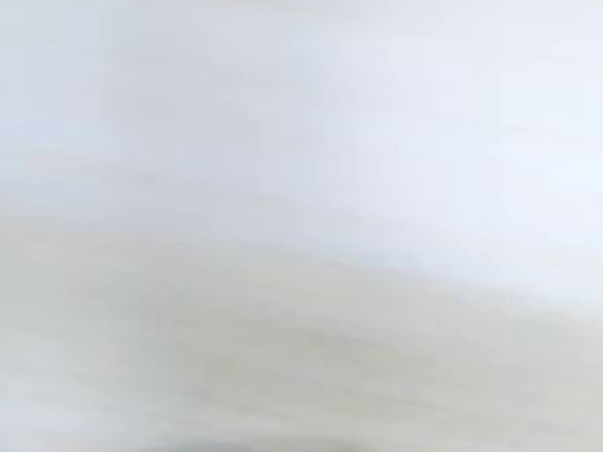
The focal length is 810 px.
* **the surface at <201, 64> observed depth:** 13 centimeters.
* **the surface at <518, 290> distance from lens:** 13 centimeters.
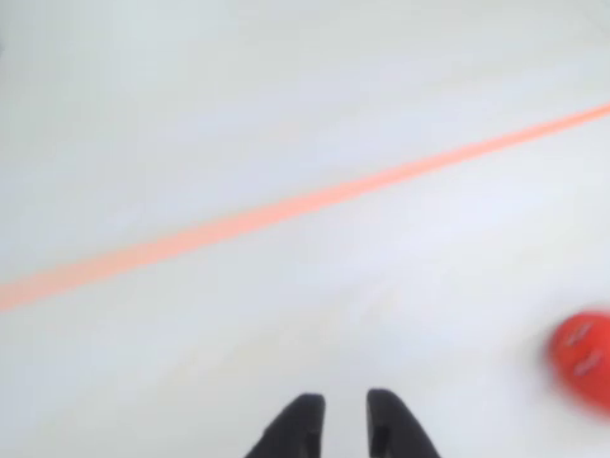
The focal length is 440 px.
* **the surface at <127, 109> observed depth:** 33 centimeters.
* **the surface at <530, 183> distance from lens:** 31 centimeters.
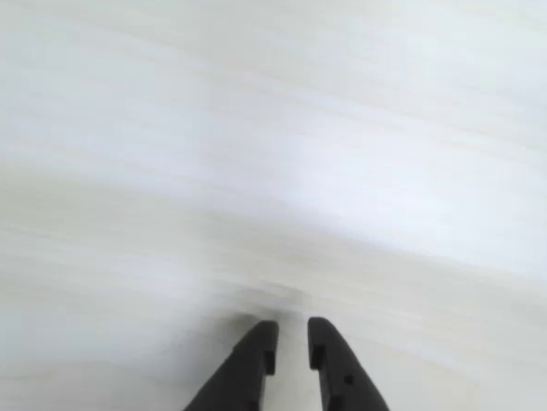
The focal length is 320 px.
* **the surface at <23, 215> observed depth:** 12 centimeters.
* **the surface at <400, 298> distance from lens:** 13 centimeters.
